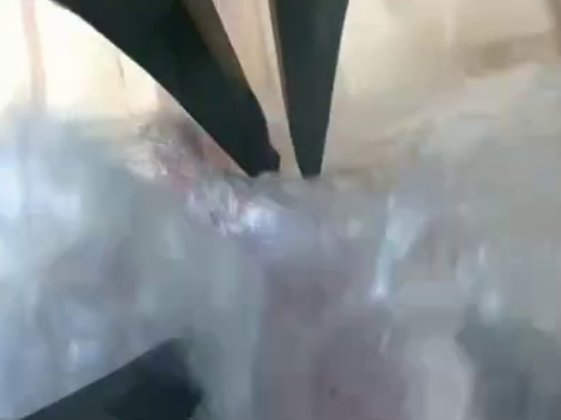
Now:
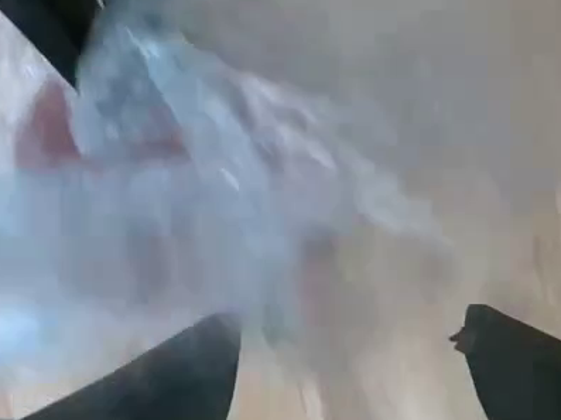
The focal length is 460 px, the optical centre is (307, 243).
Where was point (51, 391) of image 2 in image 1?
out of view
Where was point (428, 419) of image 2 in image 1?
out of view
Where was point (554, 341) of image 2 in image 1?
on the gripper
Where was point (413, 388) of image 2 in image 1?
out of view
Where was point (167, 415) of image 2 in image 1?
on the gripper
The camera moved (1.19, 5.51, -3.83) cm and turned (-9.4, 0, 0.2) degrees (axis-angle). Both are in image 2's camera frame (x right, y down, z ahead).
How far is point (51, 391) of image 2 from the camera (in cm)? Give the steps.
Same point in image 1: out of view, so can't triangulate
Estimated depth ≈ 25.1 cm
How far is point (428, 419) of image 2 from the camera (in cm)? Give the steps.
Same point in image 1: out of view, so can't triangulate
Estimated depth ≈ 23.0 cm
